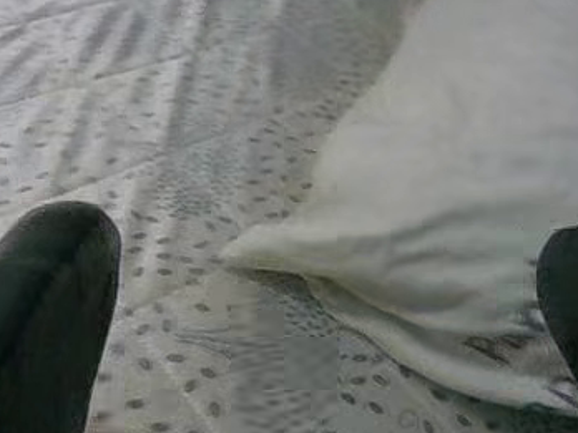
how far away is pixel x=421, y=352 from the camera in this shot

36.7 centimetres

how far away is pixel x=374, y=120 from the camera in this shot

38.3 centimetres

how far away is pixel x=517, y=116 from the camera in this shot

34.8 centimetres

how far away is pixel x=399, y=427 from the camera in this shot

35.7 centimetres

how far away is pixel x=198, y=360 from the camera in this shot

36.0 centimetres

